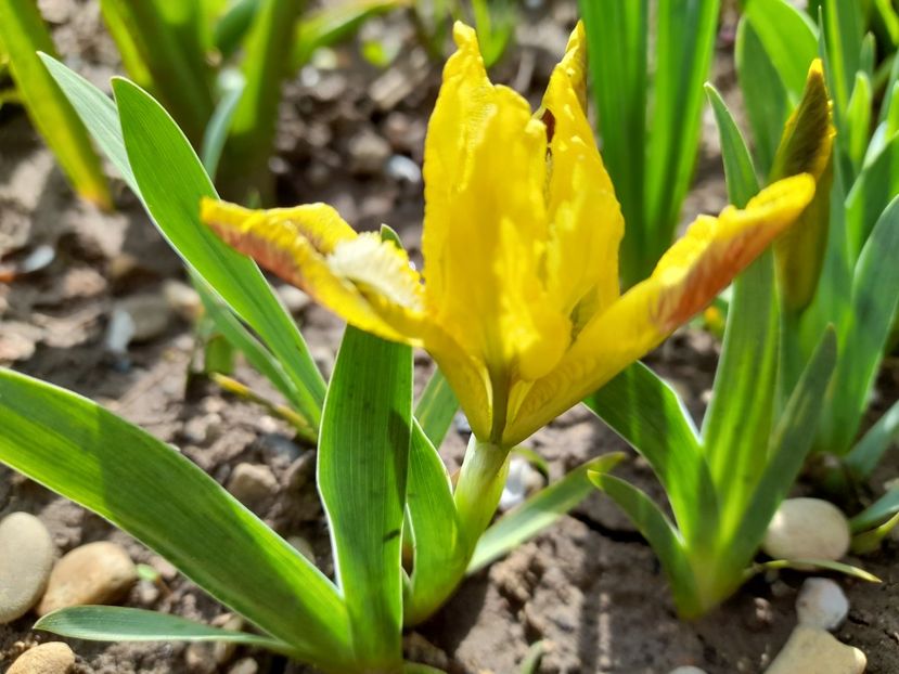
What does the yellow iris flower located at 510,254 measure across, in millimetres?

61 millimetres

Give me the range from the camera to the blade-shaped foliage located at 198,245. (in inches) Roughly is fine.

7 inches

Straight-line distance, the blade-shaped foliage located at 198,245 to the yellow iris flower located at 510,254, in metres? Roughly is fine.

0.06 metres

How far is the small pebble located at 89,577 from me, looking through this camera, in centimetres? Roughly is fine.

21 centimetres

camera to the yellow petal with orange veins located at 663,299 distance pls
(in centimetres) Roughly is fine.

14 centimetres

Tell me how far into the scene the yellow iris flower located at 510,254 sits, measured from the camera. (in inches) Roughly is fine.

6 inches

